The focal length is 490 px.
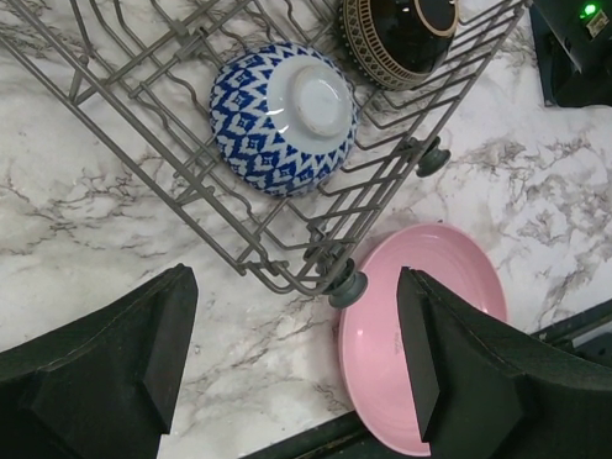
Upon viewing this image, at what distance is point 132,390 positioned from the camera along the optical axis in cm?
10.2

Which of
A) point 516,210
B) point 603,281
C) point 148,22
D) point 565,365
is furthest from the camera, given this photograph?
point 603,281

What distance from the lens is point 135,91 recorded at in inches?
12.43

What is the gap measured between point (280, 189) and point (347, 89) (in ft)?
0.28

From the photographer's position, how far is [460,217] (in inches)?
19.16

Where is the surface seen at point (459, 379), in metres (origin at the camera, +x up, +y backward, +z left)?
(-0.028, -0.090, -0.029)

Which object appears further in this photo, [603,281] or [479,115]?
[603,281]

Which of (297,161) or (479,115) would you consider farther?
(479,115)

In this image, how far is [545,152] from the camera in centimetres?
57.0

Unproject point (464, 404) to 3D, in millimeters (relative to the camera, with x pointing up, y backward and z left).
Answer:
(-32, -87, -29)

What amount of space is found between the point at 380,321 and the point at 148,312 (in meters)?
0.33

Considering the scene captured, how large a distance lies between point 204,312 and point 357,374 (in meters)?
0.15

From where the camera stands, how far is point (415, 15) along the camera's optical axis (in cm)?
37.1

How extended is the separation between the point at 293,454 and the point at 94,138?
27.3 cm

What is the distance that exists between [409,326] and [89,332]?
8.6 centimetres

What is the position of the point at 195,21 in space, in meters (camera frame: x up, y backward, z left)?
(0.152, -0.351, 0.081)

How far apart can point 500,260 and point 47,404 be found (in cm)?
50.8

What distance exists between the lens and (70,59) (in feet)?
0.73

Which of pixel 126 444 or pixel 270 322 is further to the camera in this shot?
pixel 270 322

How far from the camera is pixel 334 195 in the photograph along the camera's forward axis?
407 mm

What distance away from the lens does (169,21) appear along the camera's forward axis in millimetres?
336

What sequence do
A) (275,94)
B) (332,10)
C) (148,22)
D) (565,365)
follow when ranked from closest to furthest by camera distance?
(565,365), (275,94), (148,22), (332,10)

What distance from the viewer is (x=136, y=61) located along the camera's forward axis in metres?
0.32
